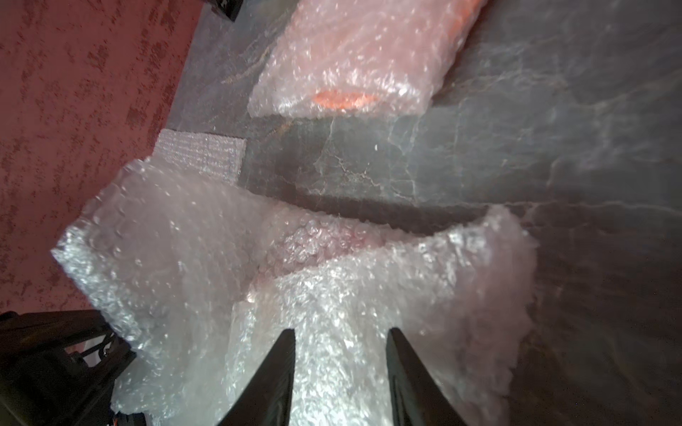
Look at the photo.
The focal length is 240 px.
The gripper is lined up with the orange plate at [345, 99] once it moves 0 cm right and 8 cm up.
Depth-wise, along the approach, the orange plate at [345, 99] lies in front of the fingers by 10 cm.
